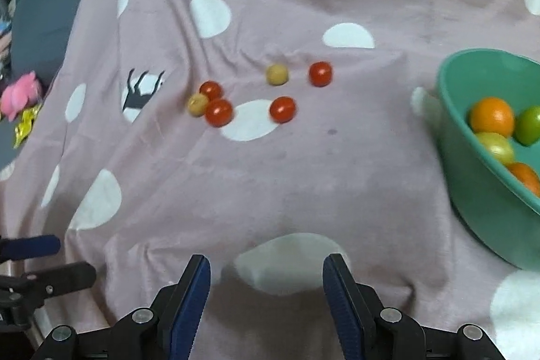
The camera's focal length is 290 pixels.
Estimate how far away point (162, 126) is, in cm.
30.2
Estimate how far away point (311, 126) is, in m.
0.272
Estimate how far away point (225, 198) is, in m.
0.234
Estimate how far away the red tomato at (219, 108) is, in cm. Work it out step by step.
True size ≈ 3.1 cm
Endpoints: (219, 98), (219, 127)
Size in pixels = 127 - 98 = 29 px
Distance from the camera = focal length · true size / size in pixels = 290 · 3.1 / 29 = 31.0 cm
